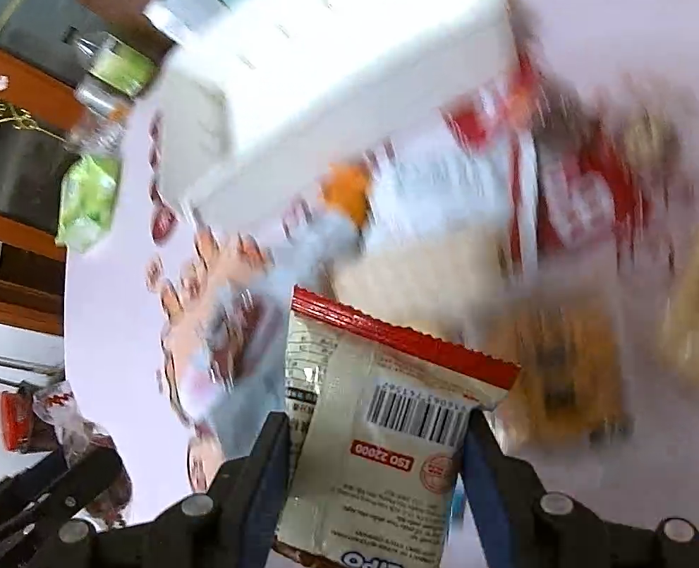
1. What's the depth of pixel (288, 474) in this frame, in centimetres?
~10.4 cm
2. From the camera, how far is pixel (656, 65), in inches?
~8.9 in
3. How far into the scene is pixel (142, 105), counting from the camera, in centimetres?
~63.1 cm
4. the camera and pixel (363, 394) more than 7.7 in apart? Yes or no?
no
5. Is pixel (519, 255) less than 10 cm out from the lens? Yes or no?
no
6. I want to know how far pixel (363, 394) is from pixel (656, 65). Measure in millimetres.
~312 mm
